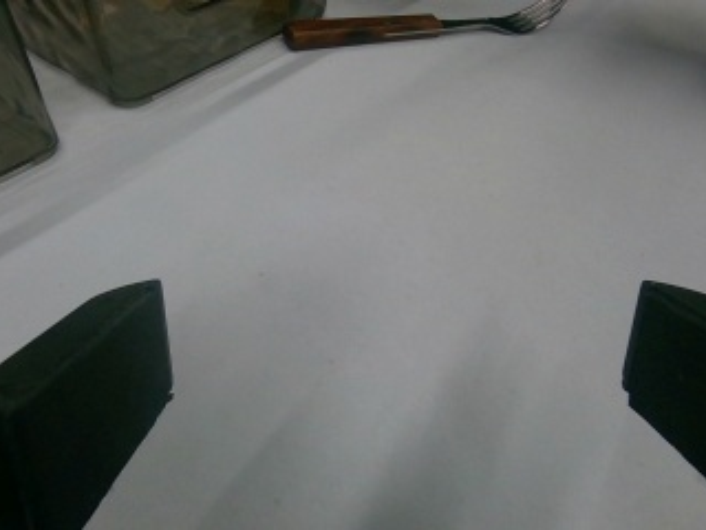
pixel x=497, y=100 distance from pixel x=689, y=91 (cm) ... 14.4
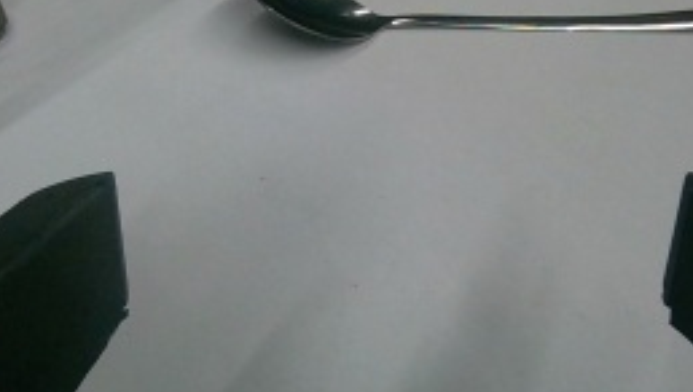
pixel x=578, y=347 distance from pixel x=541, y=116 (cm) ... 7.6
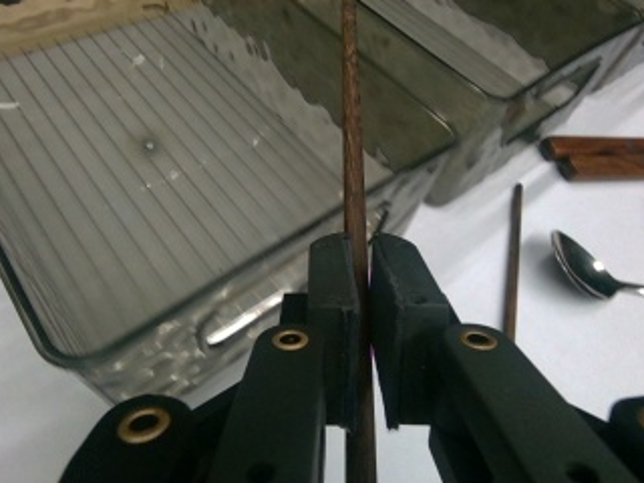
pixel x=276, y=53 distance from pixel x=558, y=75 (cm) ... 14.3
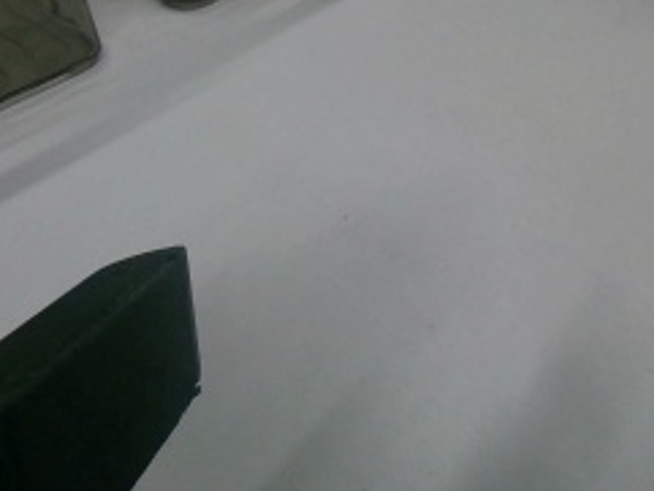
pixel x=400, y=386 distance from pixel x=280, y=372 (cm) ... 2.8
